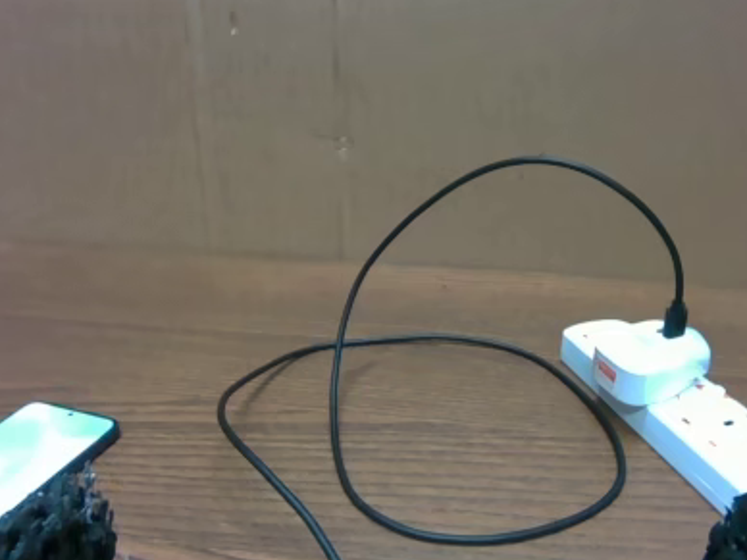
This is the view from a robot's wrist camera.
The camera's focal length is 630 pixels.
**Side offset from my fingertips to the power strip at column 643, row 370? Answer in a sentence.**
For the fingers to line up with the power strip at column 643, row 370, the hand should shift 130 millimeters to the right.

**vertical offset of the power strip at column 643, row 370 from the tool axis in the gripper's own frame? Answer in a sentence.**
The gripper's vertical error to the power strip at column 643, row 370, expressed in its own frame, is 127 millimeters down.

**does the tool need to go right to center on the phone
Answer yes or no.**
no

